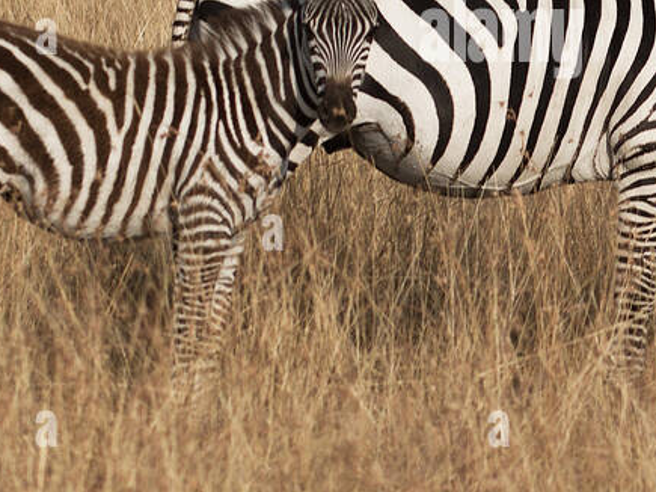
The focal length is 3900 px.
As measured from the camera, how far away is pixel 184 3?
1119cm

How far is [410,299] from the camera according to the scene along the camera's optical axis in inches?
487

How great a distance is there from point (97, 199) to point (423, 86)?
1197mm

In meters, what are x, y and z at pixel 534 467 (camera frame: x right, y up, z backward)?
(0.51, -0.55, -9.74)

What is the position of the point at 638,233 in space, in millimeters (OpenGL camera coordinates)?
(833, 34, -10455)

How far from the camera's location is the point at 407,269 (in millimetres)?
12378

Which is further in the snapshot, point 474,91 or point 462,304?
point 462,304

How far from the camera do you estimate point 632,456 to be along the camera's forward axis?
9.91 metres

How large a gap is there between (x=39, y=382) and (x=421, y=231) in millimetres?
2418

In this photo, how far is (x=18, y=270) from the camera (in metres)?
11.4

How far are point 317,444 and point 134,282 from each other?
2587 millimetres

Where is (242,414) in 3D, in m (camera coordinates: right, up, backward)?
(-0.22, -0.43, -9.94)

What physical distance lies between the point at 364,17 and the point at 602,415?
139cm

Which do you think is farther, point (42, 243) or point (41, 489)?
point (42, 243)

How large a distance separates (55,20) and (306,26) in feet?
21.9

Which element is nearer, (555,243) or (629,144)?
(629,144)

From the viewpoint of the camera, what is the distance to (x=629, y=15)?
10.5 metres

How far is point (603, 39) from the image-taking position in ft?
34.3

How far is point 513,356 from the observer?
11052 mm

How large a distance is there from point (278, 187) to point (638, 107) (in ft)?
3.69

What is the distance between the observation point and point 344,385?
10.6 metres
